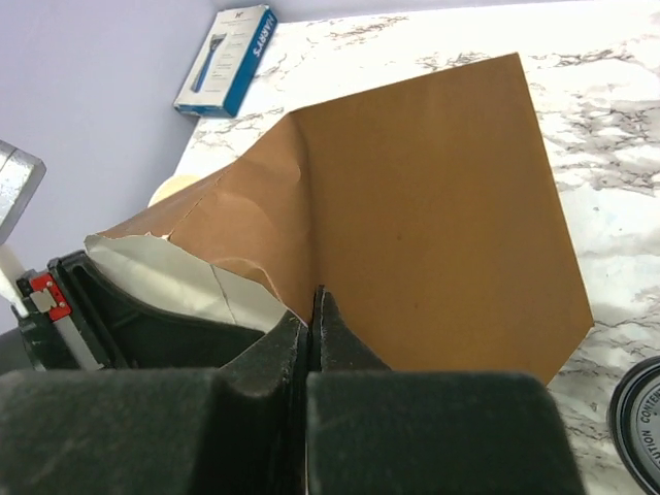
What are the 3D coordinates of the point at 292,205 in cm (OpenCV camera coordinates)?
(-1.4, -1.6, 14.5)

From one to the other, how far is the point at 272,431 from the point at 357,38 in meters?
0.630

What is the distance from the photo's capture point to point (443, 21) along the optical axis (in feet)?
1.753

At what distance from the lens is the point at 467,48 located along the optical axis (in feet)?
1.655

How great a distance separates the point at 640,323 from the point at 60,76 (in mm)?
704

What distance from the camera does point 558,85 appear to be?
1.446 feet

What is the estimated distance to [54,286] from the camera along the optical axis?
0.174 meters

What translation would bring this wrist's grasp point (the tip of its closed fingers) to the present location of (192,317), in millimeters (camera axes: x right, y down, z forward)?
(-70, 17, 70)

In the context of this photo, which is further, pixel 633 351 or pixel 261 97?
pixel 261 97

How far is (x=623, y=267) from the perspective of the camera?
1.180 feet

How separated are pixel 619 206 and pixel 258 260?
15.26 inches

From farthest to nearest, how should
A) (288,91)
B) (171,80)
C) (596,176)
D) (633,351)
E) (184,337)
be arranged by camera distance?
(171,80)
(288,91)
(596,176)
(633,351)
(184,337)

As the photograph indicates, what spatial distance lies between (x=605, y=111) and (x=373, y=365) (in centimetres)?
45.7

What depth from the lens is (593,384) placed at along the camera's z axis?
13.41 inches

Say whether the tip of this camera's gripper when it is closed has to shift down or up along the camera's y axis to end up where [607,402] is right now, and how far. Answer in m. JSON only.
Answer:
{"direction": "down", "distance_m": 0.108}

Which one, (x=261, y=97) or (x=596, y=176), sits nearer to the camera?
(x=596, y=176)

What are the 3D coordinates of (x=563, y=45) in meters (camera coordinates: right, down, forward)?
(0.262, -0.231, 0.453)

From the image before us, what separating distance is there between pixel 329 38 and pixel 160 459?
67.1 centimetres

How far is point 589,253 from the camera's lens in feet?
1.230

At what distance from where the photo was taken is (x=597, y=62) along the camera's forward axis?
431 millimetres

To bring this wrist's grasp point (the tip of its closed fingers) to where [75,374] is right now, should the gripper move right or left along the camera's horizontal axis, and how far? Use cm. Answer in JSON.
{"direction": "left", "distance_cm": 1.6}

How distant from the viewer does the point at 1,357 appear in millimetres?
177

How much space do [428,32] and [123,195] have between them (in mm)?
507

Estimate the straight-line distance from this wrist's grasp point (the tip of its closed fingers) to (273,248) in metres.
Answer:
0.029

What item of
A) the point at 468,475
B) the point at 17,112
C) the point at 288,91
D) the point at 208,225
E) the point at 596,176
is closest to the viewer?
the point at 468,475

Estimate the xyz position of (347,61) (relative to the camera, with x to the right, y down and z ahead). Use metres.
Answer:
(0.021, -0.272, 0.581)

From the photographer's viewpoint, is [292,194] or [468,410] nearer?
[468,410]
